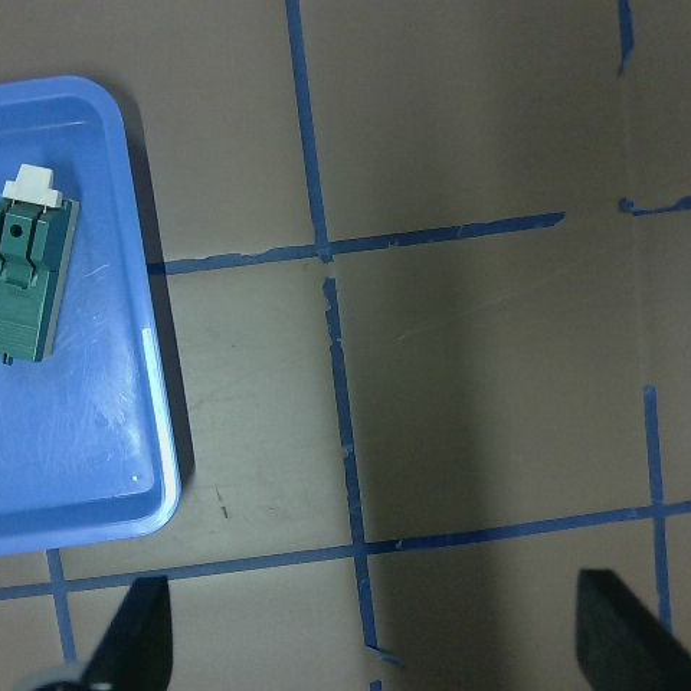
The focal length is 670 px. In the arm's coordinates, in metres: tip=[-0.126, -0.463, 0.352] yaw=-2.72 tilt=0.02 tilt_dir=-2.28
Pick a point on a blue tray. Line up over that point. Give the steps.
Blue tray: pixel (74, 467)
Where the gripper would land: (326, 376)
Gap right in the image ≈ -0.196 m
Gap up in the image ≈ -0.069 m
Image right, in the arm's axes = (cos(yaw), sin(yaw)) = (cos(-2.72), sin(-2.72)) = (-0.912, -0.409)
Image up, in the arm's axes = (-sin(yaw), cos(yaw)) = (0.409, -0.912)
Move = gap right · image right + gap up · image up = -0.196 · (-0.912, -0.409) + (-0.069) · (0.409, -0.912) = (0.151, 0.143) m
Goal = tip + move = (-0.126, -0.463) + (0.151, 0.143) = (0.025, -0.320) m
Distance to move = √(0.151² + 0.143²) = 0.208 m
Lined up before moving (within 0.02 m)? 0.208 ≥ 0.02, so no
